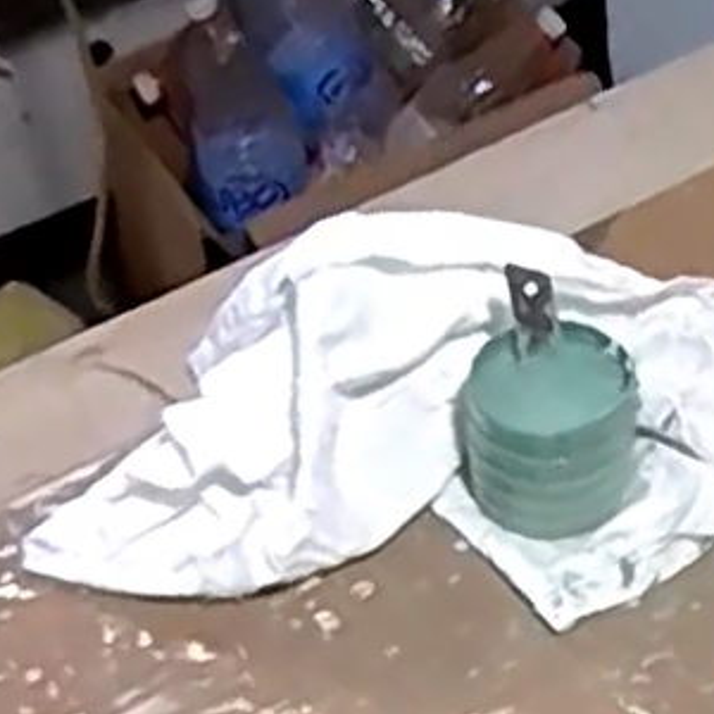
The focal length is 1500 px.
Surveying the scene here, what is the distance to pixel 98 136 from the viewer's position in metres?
1.775

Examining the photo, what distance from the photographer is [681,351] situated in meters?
0.641

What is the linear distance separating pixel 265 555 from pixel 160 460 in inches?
2.64

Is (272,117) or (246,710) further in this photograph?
(272,117)

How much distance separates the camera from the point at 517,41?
1.605 meters

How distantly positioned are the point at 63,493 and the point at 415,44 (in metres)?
1.091

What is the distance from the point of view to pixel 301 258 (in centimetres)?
64.6

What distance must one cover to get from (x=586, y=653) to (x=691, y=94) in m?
0.394

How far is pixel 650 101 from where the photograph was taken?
33.14 inches

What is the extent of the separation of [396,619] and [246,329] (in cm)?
14.6

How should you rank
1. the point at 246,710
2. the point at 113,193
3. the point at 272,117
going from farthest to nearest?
the point at 113,193, the point at 272,117, the point at 246,710

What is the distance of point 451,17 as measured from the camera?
168.8cm

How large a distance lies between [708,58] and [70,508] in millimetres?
446

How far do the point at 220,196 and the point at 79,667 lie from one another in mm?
1056

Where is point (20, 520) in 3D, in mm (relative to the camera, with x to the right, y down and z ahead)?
(-141, 69, 643)

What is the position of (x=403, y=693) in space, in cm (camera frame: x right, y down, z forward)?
(1.7, 12.8, 56.6)

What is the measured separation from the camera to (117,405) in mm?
676

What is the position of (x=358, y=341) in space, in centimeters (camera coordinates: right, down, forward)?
(0.1, -0.6, 61.6)

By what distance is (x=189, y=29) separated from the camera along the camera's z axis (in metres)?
1.628

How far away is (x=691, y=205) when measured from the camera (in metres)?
0.759

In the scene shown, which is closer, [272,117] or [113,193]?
[272,117]

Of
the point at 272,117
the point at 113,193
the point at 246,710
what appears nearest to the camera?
the point at 246,710
